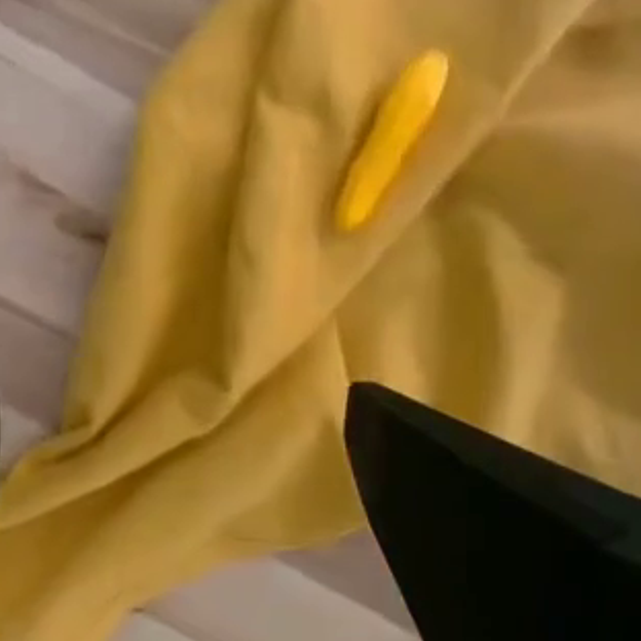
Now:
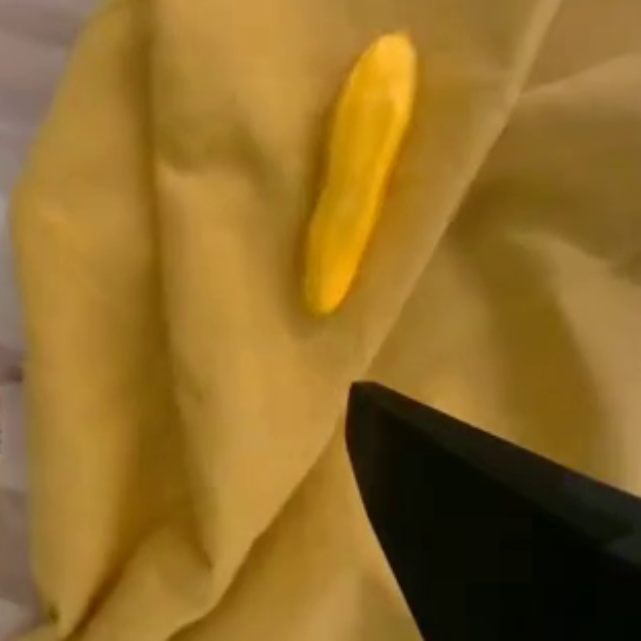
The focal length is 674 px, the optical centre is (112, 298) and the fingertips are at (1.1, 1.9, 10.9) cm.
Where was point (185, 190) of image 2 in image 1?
[275, 117]
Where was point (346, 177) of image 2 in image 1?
[385, 137]
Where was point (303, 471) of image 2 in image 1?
[302, 339]
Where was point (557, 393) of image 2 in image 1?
[475, 331]
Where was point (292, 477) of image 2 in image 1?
[295, 341]
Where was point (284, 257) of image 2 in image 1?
[329, 183]
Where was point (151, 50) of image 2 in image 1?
[278, 18]
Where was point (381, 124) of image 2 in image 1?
[417, 107]
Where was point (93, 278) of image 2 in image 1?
[190, 164]
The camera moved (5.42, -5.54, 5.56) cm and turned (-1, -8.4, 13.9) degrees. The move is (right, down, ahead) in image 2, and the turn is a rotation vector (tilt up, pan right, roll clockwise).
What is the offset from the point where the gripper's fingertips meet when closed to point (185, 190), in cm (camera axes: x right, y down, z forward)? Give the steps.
In image 1: (275, 117)
Lens distortion: small
Corrected for the turn = (275, 117) rotated by (1, 8.4, -13.9) degrees = (331, 48)
Shift in x = 331 - 185 = 146 px
Pixels from centre = 331 - 112 = 219 px
Depth = (focal length · move right - pixels from centre · move ahead) / shift = (674 · 5.42 - 219 · 5.56) / 146 = (3653.08 - 1217.64) / 146 = 2435.44 / 146 = 16.7 cm
Right of the camera = (x - centre x) · depth / focal length = (185 - 112) · 16.7 / 674 = 1.8 cm
Down from the camera = (y - centre y) · depth / focal length = (190 - 298) · 16.7 / 674 = -2.7 cm
From the fingertips = (right, down, depth) - fingertips = (1.8, -2.7, 16.7) - (1.1, 1.9, 10.9) = (0.7, -4.6, 5.8) cm
Between the fingers? no
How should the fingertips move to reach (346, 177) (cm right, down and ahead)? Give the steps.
In image 1: (385, 137)
Lens distortion: small
Corrected for the turn = (385, 137) rotated by (1, 8.4, -13.9) degrees = (456, 35)
Shift in y = 35 - 177 = -142 px
Pixels from centre = 35 - 298 = -263 px
Depth = (focal length · move down - pixels from centre · move ahead) / shift = (674 · (-5.54) - (-263) · 5.56) / (-142) = (-3733.96 - (-1462.28)) / (-142) = -2271.68 / (-142) = 16.0 cm
Right of the camera = (x - centre x) · depth / focal length = (346 - 112) · 16.0 / 674 = 5.6 cm
Down from the camera = (y - centre y) · depth / focal length = (177 - 298) · 16.0 / 674 = -2.9 cm
From the fingertips = (right, down, depth) - fingertips = (5.6, -2.9, 16.0) - (1.1, 1.9, 10.9) = (4.5, -4.8, 5.1) cm
Between the fingers? no
